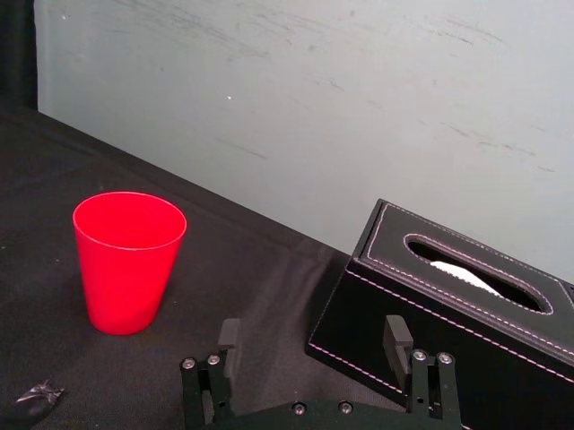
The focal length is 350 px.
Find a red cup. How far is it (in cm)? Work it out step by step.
Pixel: (130, 232)
Edge pixels: (125, 191), (146, 326)
Size in pixels = sqrt((146 - 125)^2 + (326 - 191)^2) = 137 px
Actual size: about 9.3 cm
Distance = focal length * actual size / size in pixels = 350 * 9.3 / 137 = 23.8 cm
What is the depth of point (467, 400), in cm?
23.6
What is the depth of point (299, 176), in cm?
71.1
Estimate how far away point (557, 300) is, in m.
0.264
